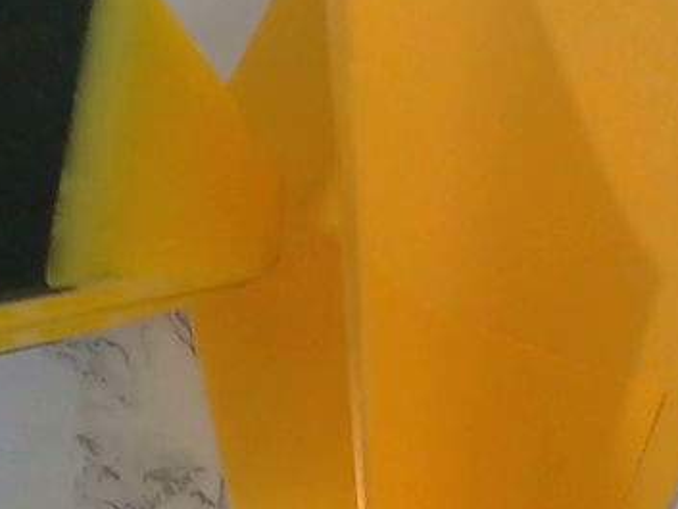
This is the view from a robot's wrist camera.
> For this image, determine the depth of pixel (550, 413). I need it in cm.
9.6 cm
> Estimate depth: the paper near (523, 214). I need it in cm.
10.6 cm
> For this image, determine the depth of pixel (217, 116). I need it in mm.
91 mm
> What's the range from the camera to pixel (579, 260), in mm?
101 mm
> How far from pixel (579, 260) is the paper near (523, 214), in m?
0.011 m
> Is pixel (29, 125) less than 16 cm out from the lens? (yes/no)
yes
